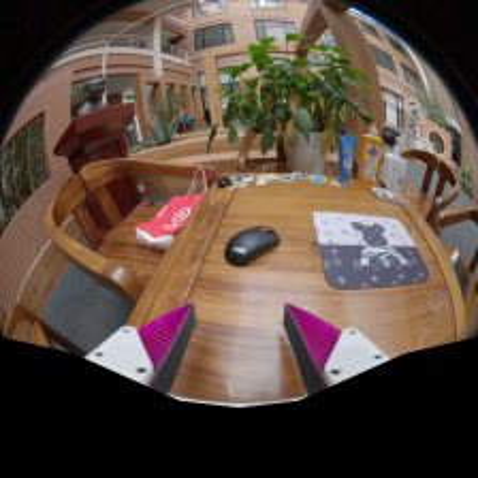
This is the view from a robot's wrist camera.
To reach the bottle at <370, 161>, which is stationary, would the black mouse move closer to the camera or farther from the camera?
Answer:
farther
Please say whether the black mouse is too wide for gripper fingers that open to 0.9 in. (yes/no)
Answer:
yes
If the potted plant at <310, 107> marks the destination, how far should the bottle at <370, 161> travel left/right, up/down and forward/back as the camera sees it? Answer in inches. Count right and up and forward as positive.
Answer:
(-0.6, 19.2, 13.9)
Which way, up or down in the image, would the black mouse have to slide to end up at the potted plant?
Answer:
up
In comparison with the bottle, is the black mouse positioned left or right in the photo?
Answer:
left
